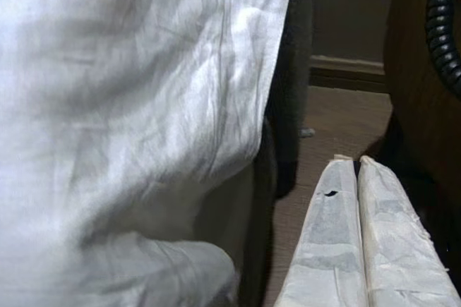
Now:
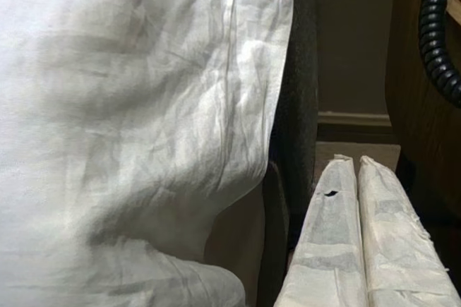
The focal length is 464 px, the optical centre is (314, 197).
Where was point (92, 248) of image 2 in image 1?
[83, 252]
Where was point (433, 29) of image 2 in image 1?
[441, 13]
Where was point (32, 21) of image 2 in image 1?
[9, 4]
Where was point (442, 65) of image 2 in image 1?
[448, 53]
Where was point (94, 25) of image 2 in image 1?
[77, 6]
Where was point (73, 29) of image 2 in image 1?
[55, 13]
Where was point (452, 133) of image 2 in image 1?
[450, 115]
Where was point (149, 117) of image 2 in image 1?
[139, 104]
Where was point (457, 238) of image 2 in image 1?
[443, 192]
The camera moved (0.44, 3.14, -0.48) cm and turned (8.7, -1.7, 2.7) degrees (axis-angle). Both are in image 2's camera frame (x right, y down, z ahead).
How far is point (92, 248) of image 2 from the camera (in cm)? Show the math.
Same point in image 1: (83, 252)
Lens distortion: small
With the camera's turn undone = (83, 252) rotated by (-8.7, 1.7, -2.7) degrees = (97, 335)
Parallax in y = 335 − 248 = 87 px
Pixels from centre = 335 − 197 = 138 px
Depth = (focal length × move down − pixels from centre × move ahead) ÷ parallax = (464 × 3.14 − 138 × (-0.48)) ÷ 87 = (1456.96 − (-66.24)) ÷ 87 = 1523.2 ÷ 87 = 17.5 cm
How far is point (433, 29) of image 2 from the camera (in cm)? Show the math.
Same point in image 1: (441, 13)
Lens distortion: small
With the camera's turn undone = (441, 13) rotated by (-8.7, 1.7, -2.7) degrees = (443, 84)
Parallax in y = 84 − 29 = 55 px
Pixels from centre = 84 − 197 = -113 px
Depth = (focal length × move down − pixels from centre × move ahead) ÷ parallax = (464 × 3.14 − (-113) × (-0.48)) ÷ 55 = (1456.96 − 54.24) ÷ 55 = 1402.72 ÷ 55 = 25.5 cm
